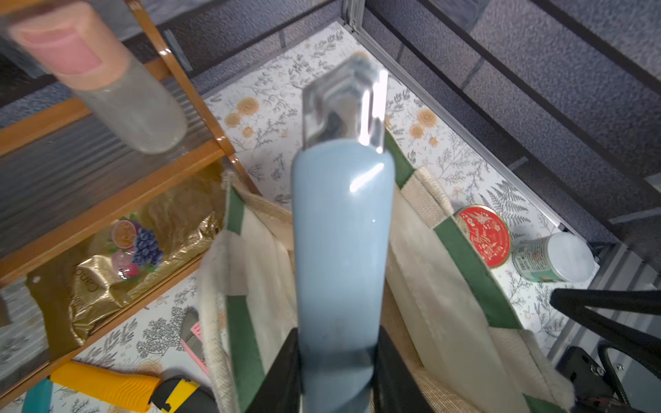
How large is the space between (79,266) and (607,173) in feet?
2.57

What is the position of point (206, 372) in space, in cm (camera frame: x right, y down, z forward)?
(-17.3, 21.1, 31.3)

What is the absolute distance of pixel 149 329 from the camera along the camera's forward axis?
0.33 m

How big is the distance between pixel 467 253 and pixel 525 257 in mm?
316

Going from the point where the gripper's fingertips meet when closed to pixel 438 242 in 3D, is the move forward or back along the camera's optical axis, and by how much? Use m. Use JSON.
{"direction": "forward", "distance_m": 0.093}

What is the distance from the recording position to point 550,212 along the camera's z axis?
47.9cm

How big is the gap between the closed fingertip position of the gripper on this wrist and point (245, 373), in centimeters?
7.9

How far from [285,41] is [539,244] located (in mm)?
596

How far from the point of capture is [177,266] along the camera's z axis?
1.046ft

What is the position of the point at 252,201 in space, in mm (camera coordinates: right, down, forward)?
(-58, -2, 167)

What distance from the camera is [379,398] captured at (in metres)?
0.06

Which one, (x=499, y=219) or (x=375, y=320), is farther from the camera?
(x=499, y=219)

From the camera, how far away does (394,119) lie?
480 mm

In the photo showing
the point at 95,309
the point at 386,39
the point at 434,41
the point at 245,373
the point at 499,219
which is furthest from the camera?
the point at 386,39

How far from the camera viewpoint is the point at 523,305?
0.38 meters

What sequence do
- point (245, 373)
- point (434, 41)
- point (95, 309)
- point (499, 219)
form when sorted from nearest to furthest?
point (245, 373), point (95, 309), point (499, 219), point (434, 41)

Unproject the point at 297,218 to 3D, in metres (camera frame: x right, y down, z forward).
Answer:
(-0.010, 0.003, 0.060)

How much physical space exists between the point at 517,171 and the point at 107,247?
0.73m

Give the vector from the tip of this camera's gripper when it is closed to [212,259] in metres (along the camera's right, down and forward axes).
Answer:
(-0.077, -0.018, 0.052)

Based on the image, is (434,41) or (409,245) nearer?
(409,245)

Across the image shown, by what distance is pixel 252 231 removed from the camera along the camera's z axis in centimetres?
19.2

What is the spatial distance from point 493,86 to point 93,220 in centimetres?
62.2

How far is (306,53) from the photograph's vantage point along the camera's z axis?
1.667 feet

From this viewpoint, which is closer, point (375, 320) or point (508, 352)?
point (375, 320)

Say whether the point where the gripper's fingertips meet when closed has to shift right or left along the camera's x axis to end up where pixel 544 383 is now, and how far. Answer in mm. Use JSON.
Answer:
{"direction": "right", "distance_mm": 124}

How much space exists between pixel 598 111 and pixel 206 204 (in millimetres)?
596

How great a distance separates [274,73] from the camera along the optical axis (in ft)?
1.59
